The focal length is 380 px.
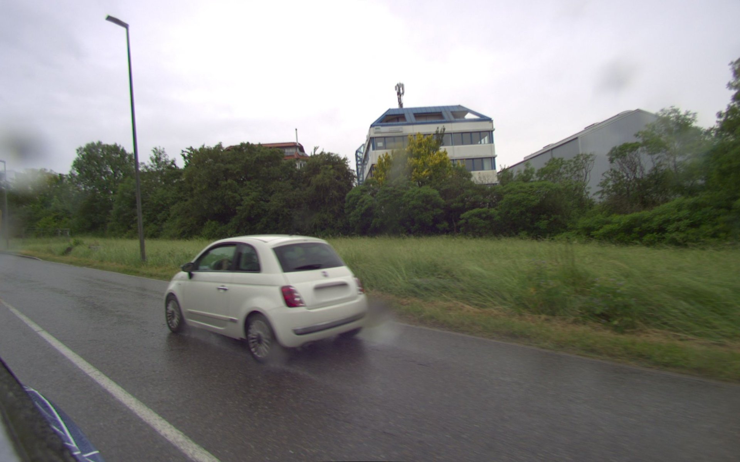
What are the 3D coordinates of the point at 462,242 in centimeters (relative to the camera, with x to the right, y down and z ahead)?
(676, 87, 2648)

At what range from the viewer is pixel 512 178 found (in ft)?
107

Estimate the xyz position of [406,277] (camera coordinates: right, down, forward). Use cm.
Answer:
(47, 51, 428)

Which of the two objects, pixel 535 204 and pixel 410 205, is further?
pixel 410 205

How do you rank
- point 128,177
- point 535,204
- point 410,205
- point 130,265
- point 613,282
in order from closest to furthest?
point 613,282 → point 130,265 → point 535,204 → point 410,205 → point 128,177

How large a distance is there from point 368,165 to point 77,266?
117ft

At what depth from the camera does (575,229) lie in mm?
26917

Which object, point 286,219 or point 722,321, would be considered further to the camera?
point 286,219

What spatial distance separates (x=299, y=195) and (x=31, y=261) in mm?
19609

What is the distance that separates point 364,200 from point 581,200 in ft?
57.6

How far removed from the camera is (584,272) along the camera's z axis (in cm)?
640

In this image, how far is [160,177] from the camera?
169 ft

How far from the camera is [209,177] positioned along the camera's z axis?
37.2 meters

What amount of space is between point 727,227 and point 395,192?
19413 millimetres

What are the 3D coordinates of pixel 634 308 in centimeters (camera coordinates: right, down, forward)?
(348, 99, 496)

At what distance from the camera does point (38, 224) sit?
6164 cm

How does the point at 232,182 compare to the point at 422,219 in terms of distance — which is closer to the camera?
the point at 422,219

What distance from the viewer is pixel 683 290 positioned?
5135mm

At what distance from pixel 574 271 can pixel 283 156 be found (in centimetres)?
3523

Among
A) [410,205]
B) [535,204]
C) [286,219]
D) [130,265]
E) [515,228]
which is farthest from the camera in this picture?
[286,219]

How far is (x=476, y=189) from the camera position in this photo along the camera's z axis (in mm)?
31625

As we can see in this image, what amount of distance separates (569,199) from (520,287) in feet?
79.3

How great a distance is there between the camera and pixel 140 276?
14305 millimetres
